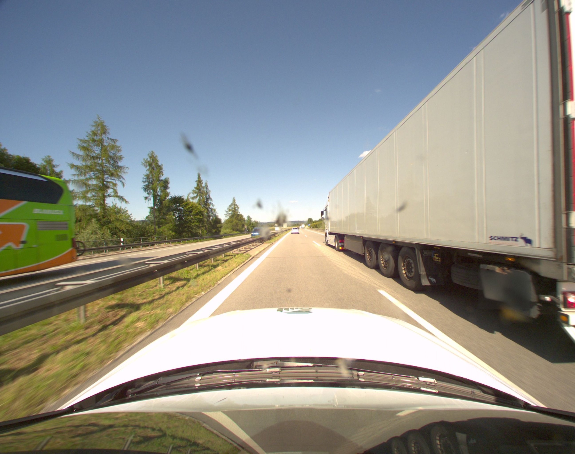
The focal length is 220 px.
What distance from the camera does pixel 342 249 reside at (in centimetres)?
1174

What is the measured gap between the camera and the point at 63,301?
9.29 feet

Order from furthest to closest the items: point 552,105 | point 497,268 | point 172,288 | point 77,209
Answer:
point 77,209
point 172,288
point 497,268
point 552,105

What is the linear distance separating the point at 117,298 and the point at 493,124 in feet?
23.7

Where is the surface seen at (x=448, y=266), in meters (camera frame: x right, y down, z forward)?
(2.78, 0.71, 3.81)

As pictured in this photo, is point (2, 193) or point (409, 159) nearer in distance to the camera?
point (409, 159)

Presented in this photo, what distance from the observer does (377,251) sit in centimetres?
691

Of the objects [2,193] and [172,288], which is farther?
[2,193]

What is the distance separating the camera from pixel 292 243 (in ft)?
62.1

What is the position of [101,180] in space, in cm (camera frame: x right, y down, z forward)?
(-2073, -492, 2352)

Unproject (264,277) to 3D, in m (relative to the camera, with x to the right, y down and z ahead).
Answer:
(-0.81, 1.53, 6.49)

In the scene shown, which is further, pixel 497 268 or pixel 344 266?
pixel 344 266

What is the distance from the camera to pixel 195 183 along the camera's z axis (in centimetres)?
4468

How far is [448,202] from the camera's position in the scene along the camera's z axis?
3612 mm

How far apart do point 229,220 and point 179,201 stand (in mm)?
33321

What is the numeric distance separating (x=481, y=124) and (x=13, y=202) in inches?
508

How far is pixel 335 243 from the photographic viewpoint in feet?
44.6

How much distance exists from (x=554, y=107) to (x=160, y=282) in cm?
728

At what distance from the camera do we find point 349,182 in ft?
32.5

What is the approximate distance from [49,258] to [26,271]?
2.62 feet

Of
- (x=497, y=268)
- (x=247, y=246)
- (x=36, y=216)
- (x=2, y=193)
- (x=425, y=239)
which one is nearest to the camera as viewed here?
(x=497, y=268)

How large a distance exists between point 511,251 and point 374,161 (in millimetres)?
4855

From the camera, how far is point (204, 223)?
38682 mm
